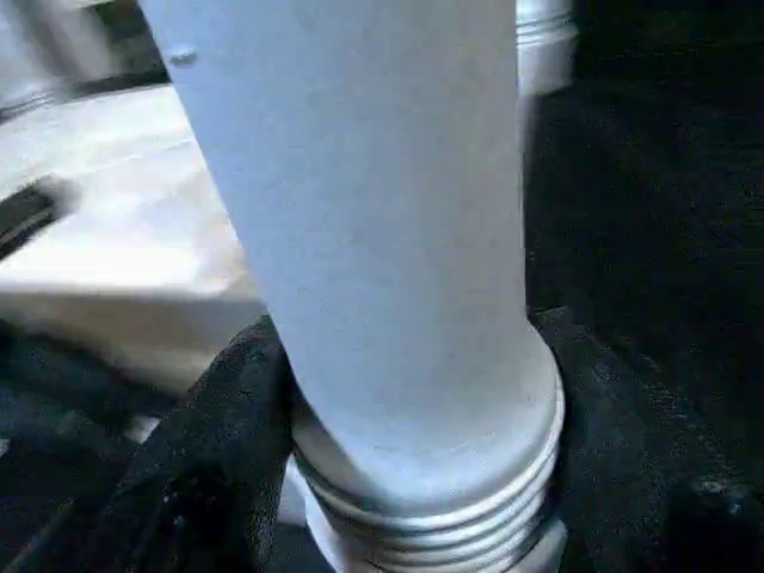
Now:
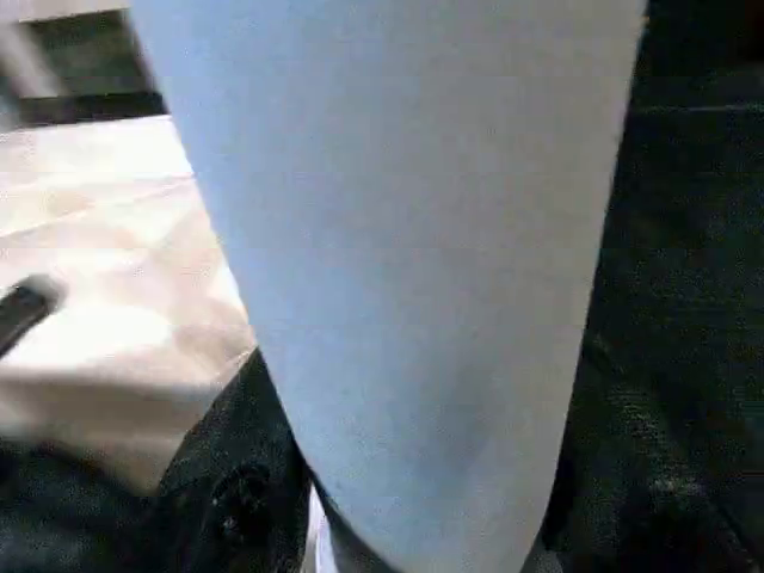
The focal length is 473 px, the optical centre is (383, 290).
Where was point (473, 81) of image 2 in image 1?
out of view
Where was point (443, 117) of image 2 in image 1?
out of view
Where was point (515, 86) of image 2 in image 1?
out of view
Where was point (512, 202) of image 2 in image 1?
out of view
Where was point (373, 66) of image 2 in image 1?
out of view
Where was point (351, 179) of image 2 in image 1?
out of view
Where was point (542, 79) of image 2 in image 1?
out of view
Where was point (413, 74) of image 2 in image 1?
out of view
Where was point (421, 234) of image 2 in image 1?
out of view
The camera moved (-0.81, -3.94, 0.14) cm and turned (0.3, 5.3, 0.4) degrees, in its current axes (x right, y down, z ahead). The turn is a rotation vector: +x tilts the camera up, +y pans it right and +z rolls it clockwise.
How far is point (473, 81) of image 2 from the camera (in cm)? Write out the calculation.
Same point in image 1: out of view, so can't triangulate
Depth ≈ 4.1 cm
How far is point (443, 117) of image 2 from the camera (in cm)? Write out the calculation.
Same point in image 1: out of view, so can't triangulate
Depth ≈ 4.3 cm
